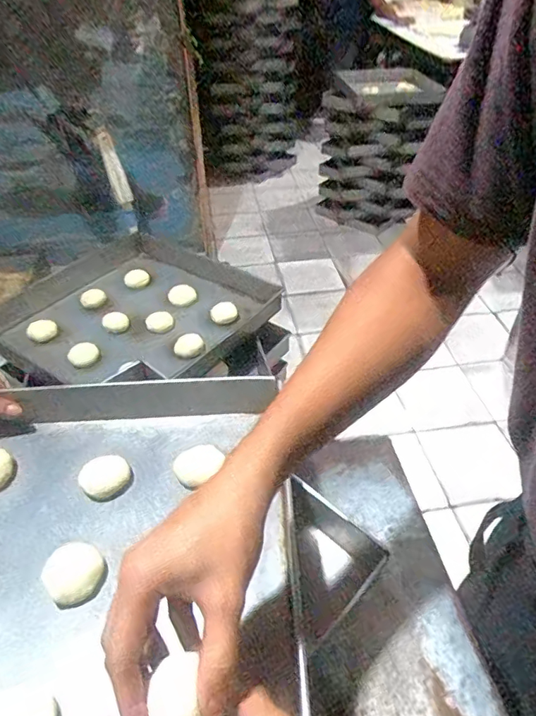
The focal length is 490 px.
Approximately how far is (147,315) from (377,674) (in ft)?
2.59

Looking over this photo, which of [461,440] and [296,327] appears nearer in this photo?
[461,440]

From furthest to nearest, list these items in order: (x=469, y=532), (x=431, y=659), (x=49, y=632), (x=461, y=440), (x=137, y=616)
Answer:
(x=461, y=440), (x=469, y=532), (x=431, y=659), (x=49, y=632), (x=137, y=616)

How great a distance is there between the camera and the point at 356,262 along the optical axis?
8.427 ft

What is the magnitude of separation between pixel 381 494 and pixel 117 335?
621 mm

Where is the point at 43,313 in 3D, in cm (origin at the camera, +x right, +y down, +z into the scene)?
(-49.2, -9.6, 107.7)

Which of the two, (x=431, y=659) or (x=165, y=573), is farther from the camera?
(x=431, y=659)

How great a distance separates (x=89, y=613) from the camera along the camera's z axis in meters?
0.49

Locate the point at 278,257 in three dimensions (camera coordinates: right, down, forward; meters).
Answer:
(0.055, -0.504, 2.469)

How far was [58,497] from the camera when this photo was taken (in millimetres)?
582

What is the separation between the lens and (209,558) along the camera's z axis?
0.32 meters

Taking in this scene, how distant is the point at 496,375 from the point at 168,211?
1.50m

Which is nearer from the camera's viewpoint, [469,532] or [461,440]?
[469,532]

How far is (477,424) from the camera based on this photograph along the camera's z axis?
5.642ft

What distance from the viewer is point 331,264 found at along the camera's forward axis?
2.45 m

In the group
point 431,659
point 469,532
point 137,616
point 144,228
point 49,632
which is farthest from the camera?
point 144,228

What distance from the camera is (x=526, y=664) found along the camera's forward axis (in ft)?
1.51

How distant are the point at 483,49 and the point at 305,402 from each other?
244mm

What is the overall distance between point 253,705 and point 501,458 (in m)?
1.53

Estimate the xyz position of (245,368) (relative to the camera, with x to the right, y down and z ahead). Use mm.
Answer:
(-47, 21, 1013)

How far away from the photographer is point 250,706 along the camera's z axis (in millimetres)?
310

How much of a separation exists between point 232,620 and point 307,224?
248.2 cm

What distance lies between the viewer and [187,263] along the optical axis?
1.35m
